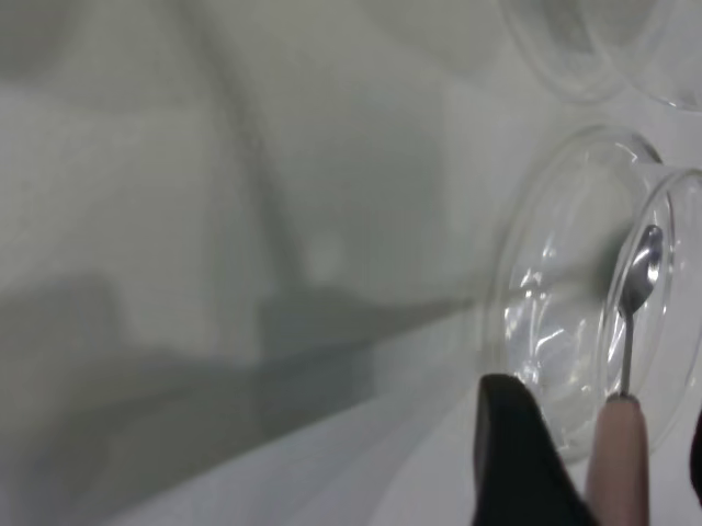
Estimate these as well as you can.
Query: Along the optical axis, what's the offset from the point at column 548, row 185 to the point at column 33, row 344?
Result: -8.4cm
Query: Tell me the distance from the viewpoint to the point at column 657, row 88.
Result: 20.6cm
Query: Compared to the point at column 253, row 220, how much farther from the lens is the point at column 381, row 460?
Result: 3.7cm
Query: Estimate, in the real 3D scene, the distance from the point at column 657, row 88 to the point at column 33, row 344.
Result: 19.0cm
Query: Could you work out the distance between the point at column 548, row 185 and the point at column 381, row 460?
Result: 8.0cm
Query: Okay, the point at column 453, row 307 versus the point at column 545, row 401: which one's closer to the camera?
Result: the point at column 453, row 307
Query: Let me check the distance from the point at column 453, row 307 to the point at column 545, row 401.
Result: 5.5cm
